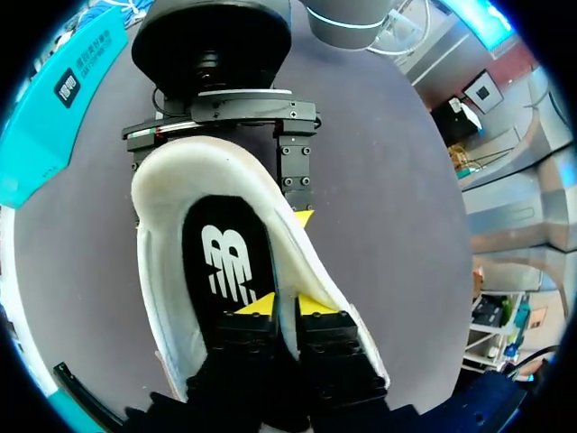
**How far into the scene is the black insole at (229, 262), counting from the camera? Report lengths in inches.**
Approximately 4.7 inches.

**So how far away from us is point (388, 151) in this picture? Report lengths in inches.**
Approximately 8.4 inches.

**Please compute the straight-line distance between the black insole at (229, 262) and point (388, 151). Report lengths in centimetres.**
Approximately 22.8 centimetres.

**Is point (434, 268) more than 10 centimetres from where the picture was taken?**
Yes.

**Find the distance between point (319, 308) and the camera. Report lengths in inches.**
Approximately 3.5 inches.

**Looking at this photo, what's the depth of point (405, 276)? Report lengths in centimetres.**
Approximately 18.9 centimetres.

